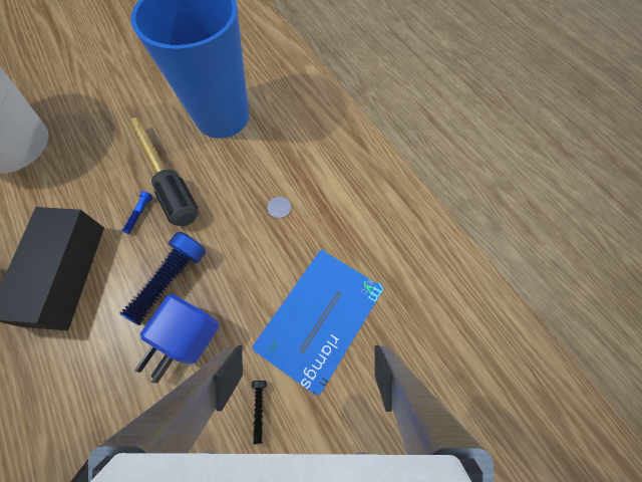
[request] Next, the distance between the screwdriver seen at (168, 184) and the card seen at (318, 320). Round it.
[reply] Roughly 15cm.
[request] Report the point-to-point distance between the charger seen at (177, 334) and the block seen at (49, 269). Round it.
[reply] Roughly 10cm.
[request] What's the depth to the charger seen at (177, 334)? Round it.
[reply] Roughly 21cm.
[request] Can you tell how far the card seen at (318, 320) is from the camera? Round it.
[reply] Roughly 24cm.
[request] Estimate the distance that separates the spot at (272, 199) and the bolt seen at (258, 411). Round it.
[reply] Roughly 15cm.
